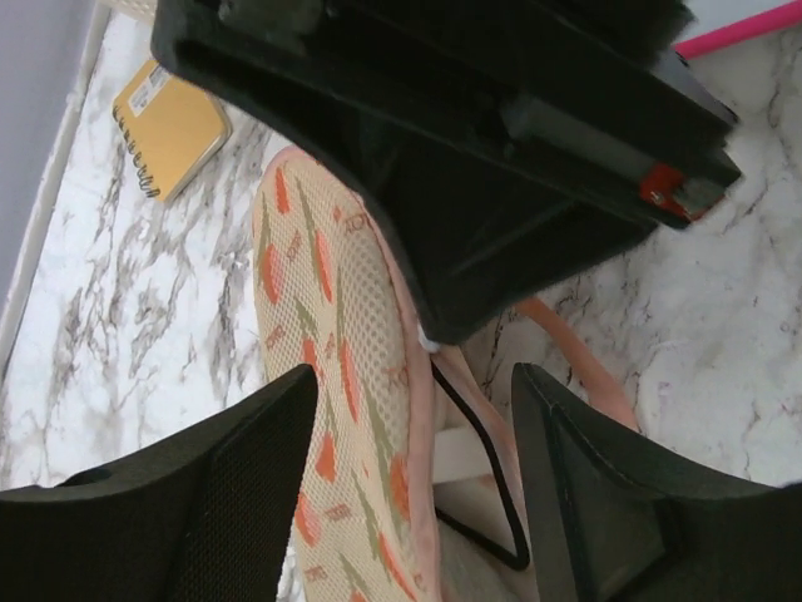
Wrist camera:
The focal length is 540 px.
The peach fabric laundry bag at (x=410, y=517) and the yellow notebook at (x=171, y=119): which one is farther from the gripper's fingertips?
the yellow notebook
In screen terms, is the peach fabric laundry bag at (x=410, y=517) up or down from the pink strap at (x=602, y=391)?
down
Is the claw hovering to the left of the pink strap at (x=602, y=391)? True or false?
true
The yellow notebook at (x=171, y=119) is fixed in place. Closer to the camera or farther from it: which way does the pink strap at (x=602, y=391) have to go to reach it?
farther
